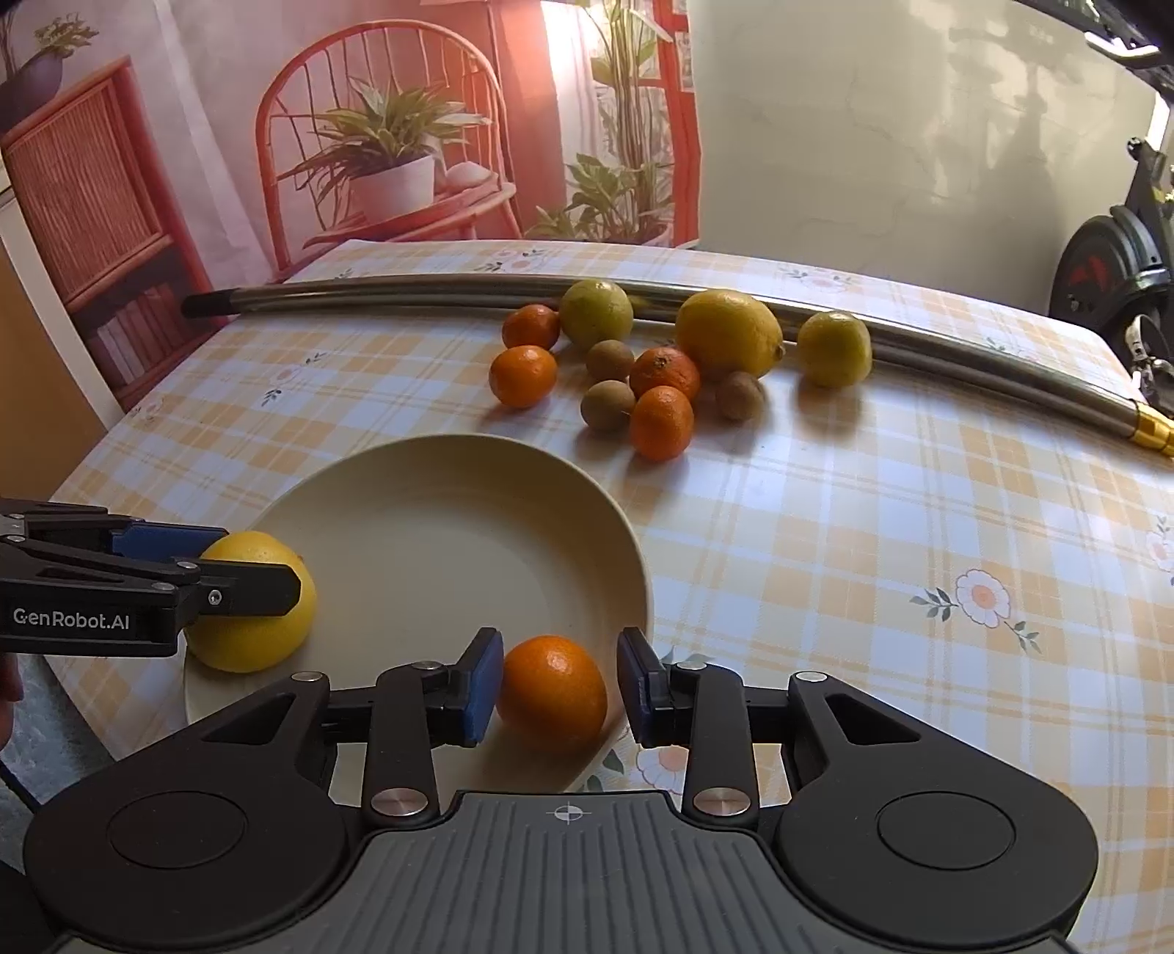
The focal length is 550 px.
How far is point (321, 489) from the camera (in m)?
0.255
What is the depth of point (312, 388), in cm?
36.9
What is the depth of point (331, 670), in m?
0.211
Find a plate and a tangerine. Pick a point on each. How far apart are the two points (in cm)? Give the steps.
Plate: at (425, 541), depth ≈ 25.0 cm
Tangerine: at (523, 372), depth ≈ 29.6 cm
Gap in the image plane ≈ 10.0 cm
Depth gap = 29.6 − 25.0 = 4.6 cm
Total distance = √(gap in the image plane² + depth gap²) = √(10.0² + 4.6²) = 11.0 cm
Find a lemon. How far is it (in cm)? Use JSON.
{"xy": [727, 332], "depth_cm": 27.3}
